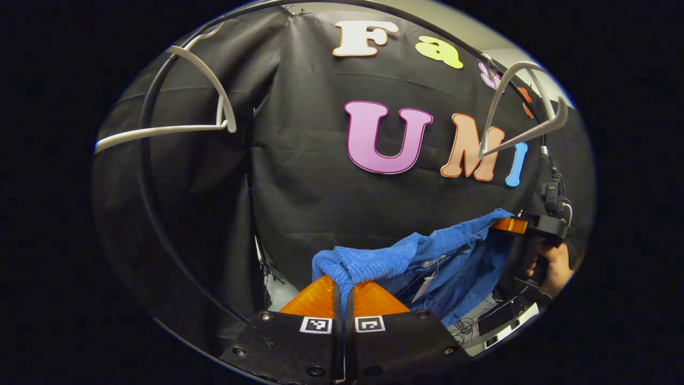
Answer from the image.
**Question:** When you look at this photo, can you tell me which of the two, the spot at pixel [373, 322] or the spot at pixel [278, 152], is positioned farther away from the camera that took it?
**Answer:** The more distant is the spot at pixel [278, 152].

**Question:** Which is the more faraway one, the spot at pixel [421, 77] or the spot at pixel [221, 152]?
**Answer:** The more distant is the spot at pixel [421, 77].

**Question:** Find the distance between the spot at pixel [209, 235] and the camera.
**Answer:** Close to 38.9cm.

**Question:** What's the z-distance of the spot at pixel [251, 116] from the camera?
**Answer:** I'd estimate 44.7cm.

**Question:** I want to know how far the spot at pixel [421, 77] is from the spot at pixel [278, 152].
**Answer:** I get 61.8cm.

